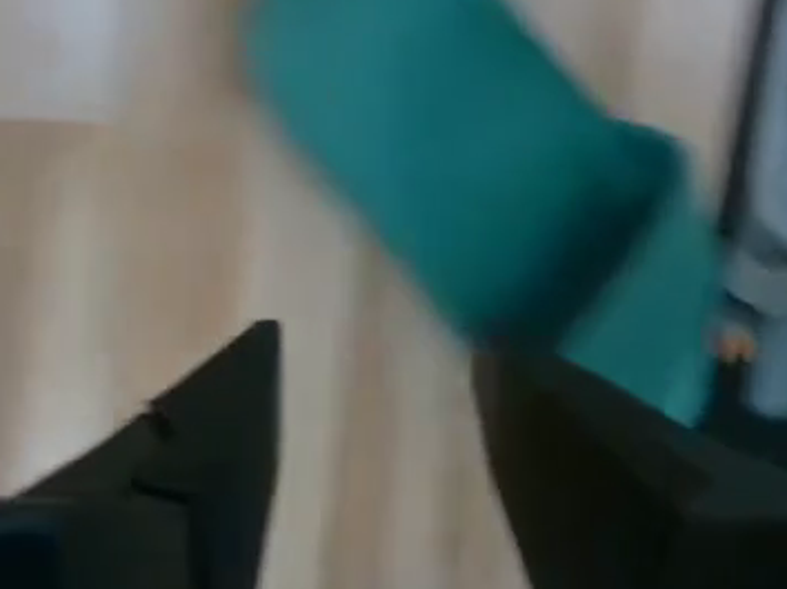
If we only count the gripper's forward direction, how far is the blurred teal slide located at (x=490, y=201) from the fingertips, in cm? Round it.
About 16 cm

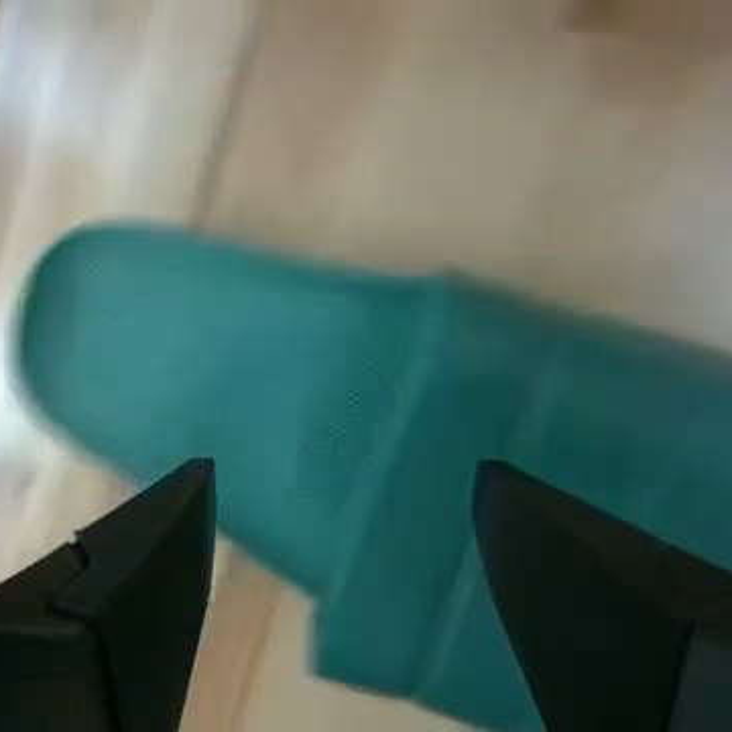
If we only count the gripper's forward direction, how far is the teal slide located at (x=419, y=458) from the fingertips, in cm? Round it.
About 3 cm

